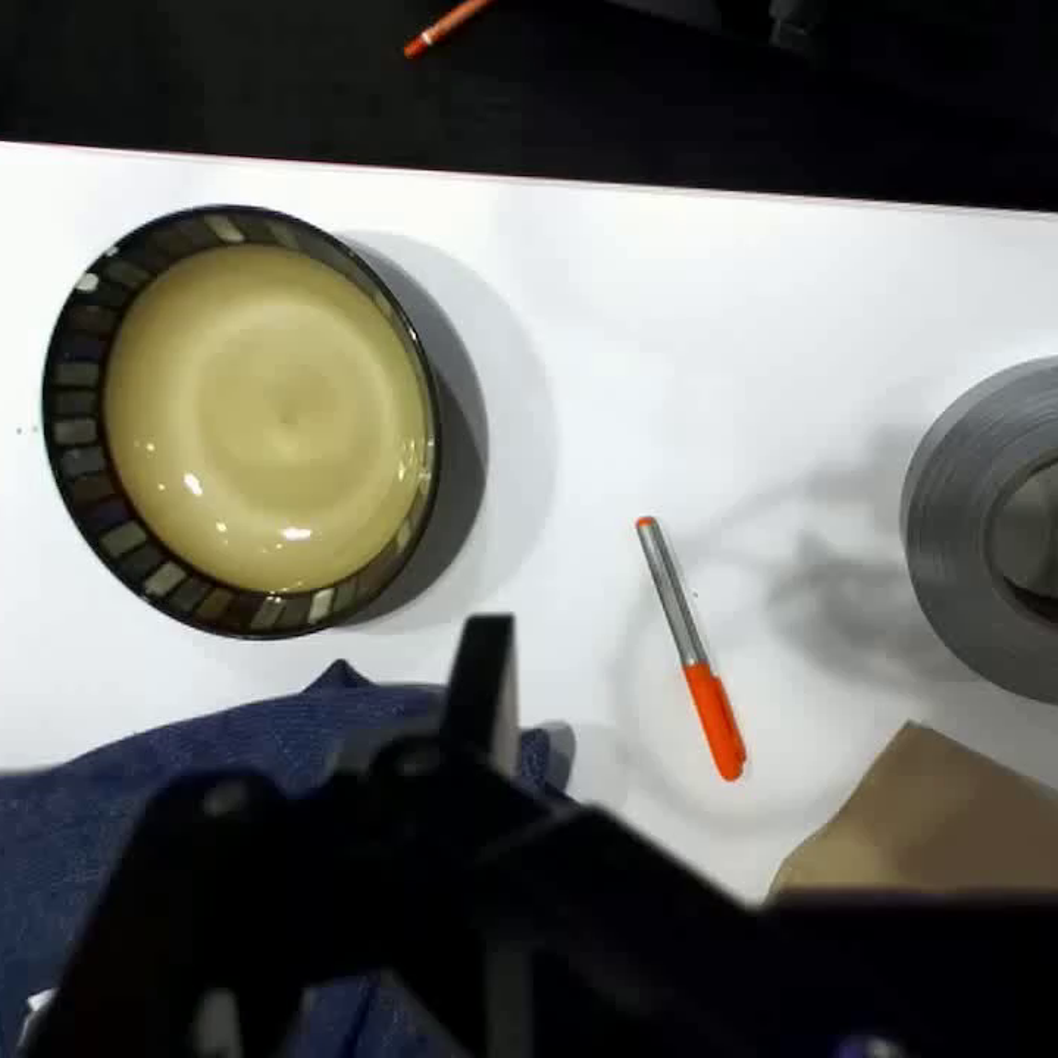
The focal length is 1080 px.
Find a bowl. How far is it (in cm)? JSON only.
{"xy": [278, 419], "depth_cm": 53.8}
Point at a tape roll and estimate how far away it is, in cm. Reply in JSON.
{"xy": [954, 531], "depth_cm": 46.0}
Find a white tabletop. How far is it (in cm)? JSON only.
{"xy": [679, 340], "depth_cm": 51.2}
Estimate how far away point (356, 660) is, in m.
0.578
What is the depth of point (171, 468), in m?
0.544
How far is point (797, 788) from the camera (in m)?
0.552
